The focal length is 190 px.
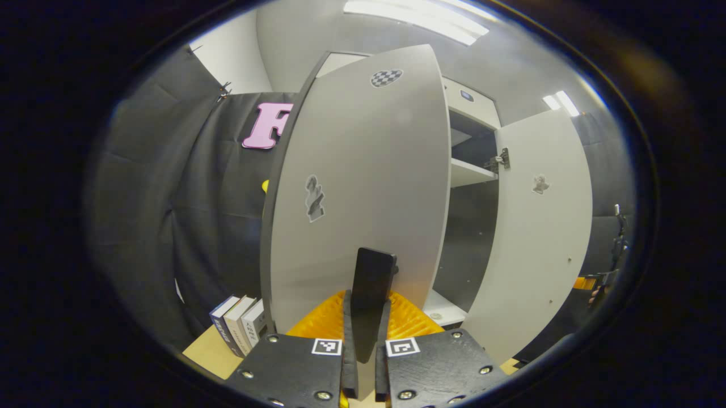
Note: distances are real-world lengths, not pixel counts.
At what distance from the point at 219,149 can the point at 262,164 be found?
0.255 m

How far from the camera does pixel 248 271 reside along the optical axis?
22.43 inches

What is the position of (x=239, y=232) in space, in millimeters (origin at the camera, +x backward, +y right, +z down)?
(-576, -467, 113)

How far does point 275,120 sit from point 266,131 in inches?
2.59

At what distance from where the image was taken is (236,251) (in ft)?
1.860

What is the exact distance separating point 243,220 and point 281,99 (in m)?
0.641

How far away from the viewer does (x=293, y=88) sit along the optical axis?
30.26 inches

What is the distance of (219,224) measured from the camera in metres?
0.560

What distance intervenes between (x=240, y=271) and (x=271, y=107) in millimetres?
799

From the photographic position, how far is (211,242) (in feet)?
1.780

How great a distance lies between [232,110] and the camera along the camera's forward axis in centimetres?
59.4

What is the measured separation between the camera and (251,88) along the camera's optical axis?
2.150ft

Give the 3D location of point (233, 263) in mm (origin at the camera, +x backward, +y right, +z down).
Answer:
(-560, -509, 256)

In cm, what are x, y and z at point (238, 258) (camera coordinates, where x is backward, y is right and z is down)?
(-56.6, -48.3, 22.9)

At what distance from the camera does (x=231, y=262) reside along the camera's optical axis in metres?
0.558

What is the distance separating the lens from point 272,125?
621mm

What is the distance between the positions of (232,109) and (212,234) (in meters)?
0.677
